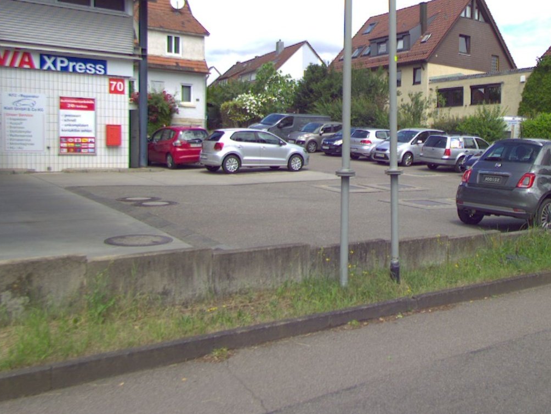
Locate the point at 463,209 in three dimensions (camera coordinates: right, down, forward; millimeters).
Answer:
(3188, 44, 8959)

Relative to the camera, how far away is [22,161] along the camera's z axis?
57.0 feet

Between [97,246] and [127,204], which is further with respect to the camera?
[127,204]

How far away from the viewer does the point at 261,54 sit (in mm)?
73841

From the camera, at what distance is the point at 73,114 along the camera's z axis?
17935mm

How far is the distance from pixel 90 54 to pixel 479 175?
13821 mm

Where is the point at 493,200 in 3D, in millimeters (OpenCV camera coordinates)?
(3375, -94, 8127)

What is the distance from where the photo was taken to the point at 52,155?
17.8 m

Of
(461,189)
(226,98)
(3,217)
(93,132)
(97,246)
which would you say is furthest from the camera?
(226,98)

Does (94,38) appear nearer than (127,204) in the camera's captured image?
No

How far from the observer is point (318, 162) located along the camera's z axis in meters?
22.6

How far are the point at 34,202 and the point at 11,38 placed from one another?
9871mm

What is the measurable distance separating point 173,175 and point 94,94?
4.35 meters

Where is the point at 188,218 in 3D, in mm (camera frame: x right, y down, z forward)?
(-1181, 139, 7725)

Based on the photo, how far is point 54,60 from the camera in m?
17.4

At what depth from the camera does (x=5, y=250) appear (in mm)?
5470

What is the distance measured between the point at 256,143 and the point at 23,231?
39.6 ft

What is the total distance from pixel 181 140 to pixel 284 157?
3.71 meters

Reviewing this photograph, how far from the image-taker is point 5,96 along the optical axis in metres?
17.0

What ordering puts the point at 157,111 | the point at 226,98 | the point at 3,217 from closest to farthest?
the point at 3,217
the point at 157,111
the point at 226,98

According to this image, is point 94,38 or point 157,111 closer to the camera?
point 94,38

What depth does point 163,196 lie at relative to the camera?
10.3 metres

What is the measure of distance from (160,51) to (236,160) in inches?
809
